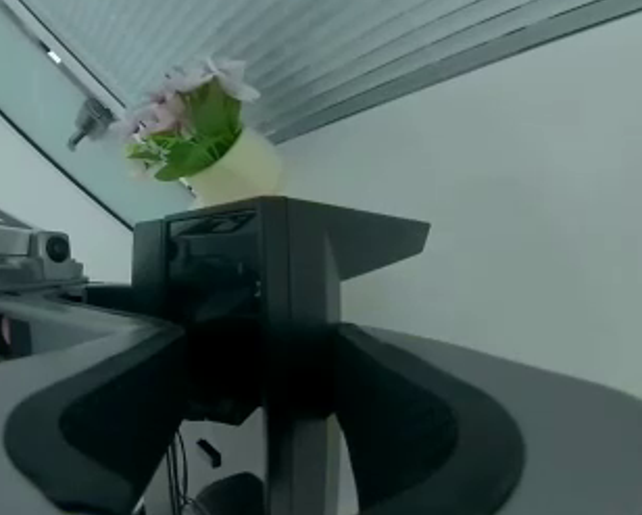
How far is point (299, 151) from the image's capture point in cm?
44.0

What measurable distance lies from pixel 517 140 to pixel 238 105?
0.300 meters

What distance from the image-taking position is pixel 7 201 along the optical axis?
97.9 centimetres

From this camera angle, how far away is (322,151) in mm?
411

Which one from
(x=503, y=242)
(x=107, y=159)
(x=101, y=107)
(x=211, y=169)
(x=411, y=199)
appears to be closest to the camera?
(x=503, y=242)

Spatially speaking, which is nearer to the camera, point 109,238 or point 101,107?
point 101,107

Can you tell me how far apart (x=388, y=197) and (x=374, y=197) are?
0.017 metres

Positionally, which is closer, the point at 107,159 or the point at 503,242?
the point at 503,242

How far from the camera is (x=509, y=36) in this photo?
0.895ft

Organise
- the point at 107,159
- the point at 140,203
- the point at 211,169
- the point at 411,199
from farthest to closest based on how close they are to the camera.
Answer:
the point at 140,203 > the point at 107,159 > the point at 211,169 > the point at 411,199

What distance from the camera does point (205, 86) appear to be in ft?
0.974

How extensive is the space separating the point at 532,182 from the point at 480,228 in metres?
0.058

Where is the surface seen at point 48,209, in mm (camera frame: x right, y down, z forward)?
(-1264, -152, 1136)

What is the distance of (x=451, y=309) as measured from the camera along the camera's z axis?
0.250 metres

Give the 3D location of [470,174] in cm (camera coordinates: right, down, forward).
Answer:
(14.0, -7.0, 27.9)

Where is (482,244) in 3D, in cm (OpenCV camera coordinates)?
(13.0, -0.6, 25.2)

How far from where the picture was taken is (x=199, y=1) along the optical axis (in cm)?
30.5

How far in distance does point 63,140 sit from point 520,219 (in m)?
1.293

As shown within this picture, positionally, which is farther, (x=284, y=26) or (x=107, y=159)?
(x=107, y=159)

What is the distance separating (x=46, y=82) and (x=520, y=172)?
993 millimetres

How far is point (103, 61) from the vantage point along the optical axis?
1.434ft

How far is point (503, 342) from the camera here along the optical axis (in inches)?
8.62

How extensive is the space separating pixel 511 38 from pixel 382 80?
0.540 ft
